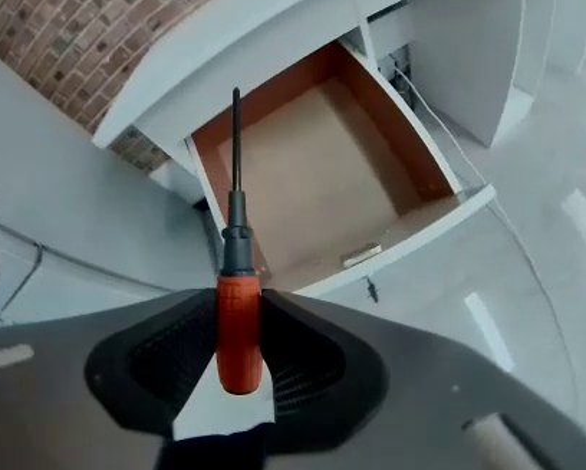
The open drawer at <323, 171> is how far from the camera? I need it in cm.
About 37.0 centimetres
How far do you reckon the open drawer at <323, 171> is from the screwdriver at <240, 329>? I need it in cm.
About 31.8 centimetres
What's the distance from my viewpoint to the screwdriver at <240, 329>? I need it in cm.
About 10.5 centimetres
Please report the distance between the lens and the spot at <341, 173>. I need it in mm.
About 366 millimetres
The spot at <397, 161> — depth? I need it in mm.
About 348 millimetres
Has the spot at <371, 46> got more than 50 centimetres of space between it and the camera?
No
